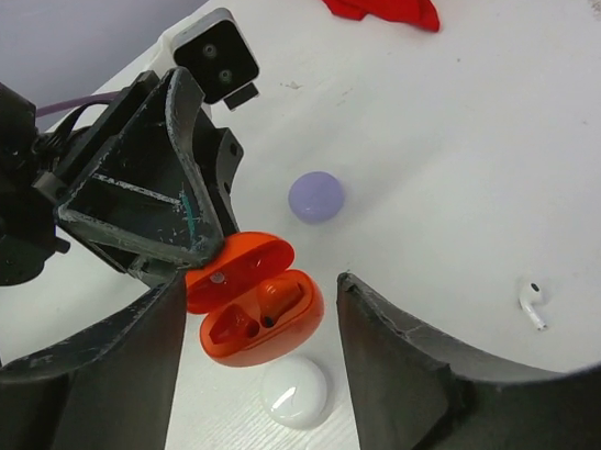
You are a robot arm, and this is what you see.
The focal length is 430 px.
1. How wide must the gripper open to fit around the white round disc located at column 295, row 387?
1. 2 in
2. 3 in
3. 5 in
1
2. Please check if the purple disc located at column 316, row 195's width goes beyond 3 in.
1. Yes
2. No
2
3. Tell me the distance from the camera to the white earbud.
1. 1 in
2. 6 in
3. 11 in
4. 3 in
3
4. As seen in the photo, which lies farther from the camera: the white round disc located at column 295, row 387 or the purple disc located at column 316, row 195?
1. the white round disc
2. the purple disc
2
